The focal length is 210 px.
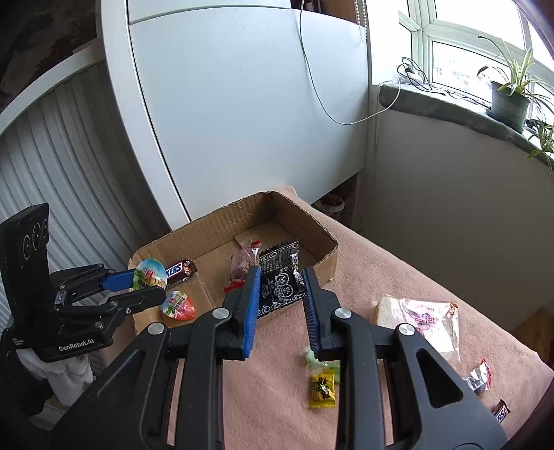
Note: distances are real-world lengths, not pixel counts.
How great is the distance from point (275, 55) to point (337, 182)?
445 mm

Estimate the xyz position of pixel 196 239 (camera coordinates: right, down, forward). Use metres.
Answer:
(-0.129, 0.033, 0.318)

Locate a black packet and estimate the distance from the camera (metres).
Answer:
(280, 281), 0.115 metres

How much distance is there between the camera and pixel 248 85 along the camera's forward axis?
12.79 inches

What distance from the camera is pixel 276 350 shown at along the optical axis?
0.696ft

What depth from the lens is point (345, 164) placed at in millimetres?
648

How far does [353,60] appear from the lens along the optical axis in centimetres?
45.1

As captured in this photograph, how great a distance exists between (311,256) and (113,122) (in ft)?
1.442

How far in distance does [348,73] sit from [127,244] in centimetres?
72.9

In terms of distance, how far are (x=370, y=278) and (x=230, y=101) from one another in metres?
0.357

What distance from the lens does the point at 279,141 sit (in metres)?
0.435

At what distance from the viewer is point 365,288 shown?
0.842ft

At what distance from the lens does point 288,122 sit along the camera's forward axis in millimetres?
426

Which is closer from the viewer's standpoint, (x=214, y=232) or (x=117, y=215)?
(x=214, y=232)

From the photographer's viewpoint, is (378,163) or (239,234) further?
(378,163)

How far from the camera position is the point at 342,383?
50 mm

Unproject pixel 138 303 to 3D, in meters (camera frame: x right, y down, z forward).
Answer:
(-0.114, 0.069, 0.136)

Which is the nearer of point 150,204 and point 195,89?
point 195,89
